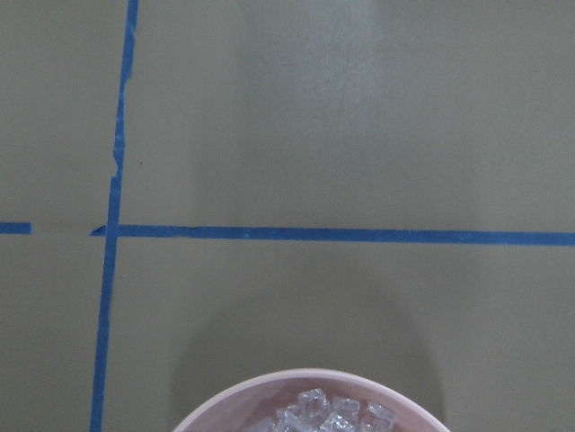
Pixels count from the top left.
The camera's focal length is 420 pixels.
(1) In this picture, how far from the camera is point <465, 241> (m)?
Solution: 0.320 meters
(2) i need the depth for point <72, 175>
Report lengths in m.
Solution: 0.355 meters
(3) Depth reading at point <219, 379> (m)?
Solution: 0.323 meters
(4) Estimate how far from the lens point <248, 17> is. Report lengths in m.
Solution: 0.359 meters
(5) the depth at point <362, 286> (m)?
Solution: 0.323 meters
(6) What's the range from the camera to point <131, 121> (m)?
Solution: 0.356 meters
